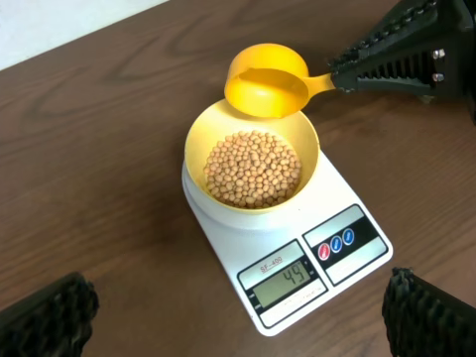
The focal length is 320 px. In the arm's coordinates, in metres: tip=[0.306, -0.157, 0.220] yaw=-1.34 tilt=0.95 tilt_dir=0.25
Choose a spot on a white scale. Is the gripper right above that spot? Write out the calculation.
White scale: at (358, 252)
Spot straight below the gripper: (243, 333)
Gap right in the image ≈ 0.111 m
Gap up in the image ≈ 0.071 m
Image right, in the arm's axes = (cos(yaw), sin(yaw)) = (cos(-1.34), sin(-1.34)) = (0.229, -0.973)
Image up, in the arm's axes = (-sin(yaw), cos(yaw)) = (0.973, 0.229)
Move = gap right · image right + gap up · image up = 0.111 · (0.229, -0.973) + 0.071 · (0.973, 0.229) = (0.095, -0.092) m
Target = tip + move = (0.306, -0.157) + (0.095, -0.092) = (0.401, -0.249) m
Distance to move = √(0.095² + (-0.092)²) = 0.132 m
Lined up (within 0.02 m)? 0.132 ≥ 0.02, so no
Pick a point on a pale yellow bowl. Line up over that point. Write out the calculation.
Pale yellow bowl: at (200, 140)
Spot straight below the gripper: (243, 333)
Gap right in the image ≈ -0.041 m
Gap up in the image ≈ 0.165 m
Image right, in the arm's axes = (cos(yaw), sin(yaw)) = (cos(-1.34), sin(-1.34)) = (0.229, -0.973)
Image up, in the arm's axes = (-sin(yaw), cos(yaw)) = (0.973, 0.229)
Move = gap right · image right + gap up · image up = -0.041 · (0.229, -0.973) + 0.165 · (0.973, 0.229) = (0.151, 0.078) m
Target = tip + move = (0.306, -0.157) + (0.151, 0.078) = (0.457, -0.079) m
Distance to move = √(0.151² + 0.078²) = 0.170 m
Already lined up (within 0.02 m)? 0.170 ≥ 0.02, so no
